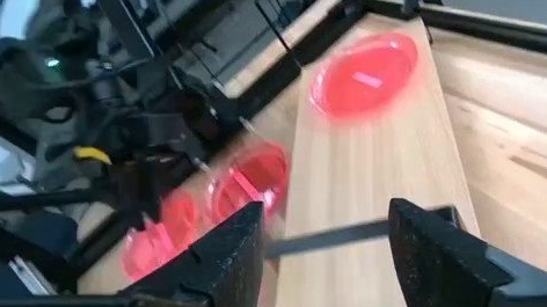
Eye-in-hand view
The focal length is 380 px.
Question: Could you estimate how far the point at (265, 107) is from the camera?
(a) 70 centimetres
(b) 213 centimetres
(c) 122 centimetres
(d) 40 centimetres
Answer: a

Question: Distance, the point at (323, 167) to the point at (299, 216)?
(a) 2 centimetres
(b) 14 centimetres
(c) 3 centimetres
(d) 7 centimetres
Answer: d

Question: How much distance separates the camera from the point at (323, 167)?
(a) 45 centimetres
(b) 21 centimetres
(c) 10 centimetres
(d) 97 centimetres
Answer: a

